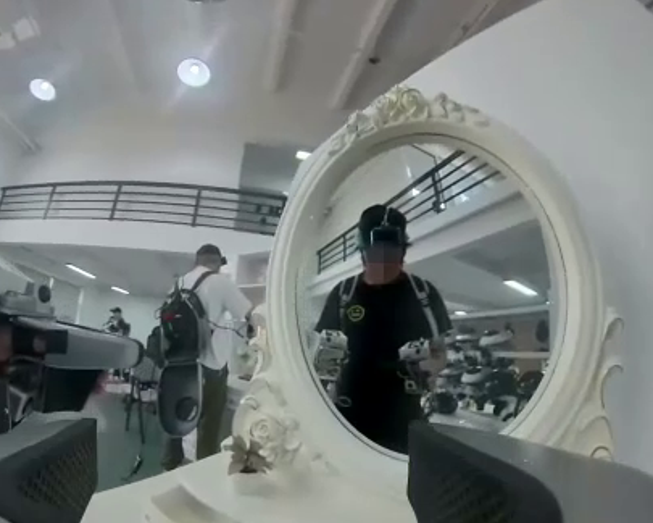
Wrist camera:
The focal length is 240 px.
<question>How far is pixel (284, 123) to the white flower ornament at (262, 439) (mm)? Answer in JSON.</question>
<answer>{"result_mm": 5966}</answer>
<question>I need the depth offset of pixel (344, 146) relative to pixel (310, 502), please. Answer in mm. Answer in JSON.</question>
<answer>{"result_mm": 215}</answer>
